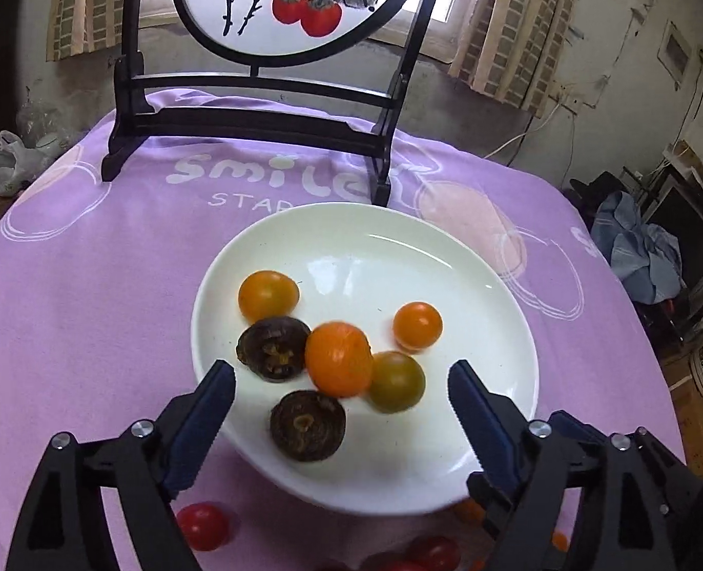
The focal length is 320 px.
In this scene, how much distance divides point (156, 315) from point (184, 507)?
13.5 centimetres

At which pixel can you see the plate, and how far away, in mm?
(510, 315), 251 mm

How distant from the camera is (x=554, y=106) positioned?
0.84 meters

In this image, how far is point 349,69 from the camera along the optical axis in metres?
0.80

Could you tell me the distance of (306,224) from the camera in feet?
0.88

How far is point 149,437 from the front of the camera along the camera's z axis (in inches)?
2.51

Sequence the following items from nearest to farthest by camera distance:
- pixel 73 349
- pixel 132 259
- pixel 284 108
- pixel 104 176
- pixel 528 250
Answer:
pixel 73 349 → pixel 132 259 → pixel 104 176 → pixel 528 250 → pixel 284 108

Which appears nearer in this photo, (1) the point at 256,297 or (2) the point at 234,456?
(2) the point at 234,456

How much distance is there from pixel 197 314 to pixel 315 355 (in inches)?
3.06

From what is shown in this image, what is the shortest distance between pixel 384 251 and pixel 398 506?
0.21m

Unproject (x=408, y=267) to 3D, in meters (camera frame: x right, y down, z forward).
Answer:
(0.052, -0.016, 0.285)

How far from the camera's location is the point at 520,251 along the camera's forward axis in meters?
0.36

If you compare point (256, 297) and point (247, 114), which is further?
point (247, 114)

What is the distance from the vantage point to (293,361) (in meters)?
0.18

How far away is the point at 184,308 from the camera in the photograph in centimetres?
20.8

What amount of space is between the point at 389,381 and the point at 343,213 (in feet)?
0.54

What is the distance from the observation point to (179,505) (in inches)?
4.99

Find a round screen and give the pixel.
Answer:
[289, 2]

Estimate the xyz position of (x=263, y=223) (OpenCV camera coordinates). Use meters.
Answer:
(-0.071, -0.051, 0.245)
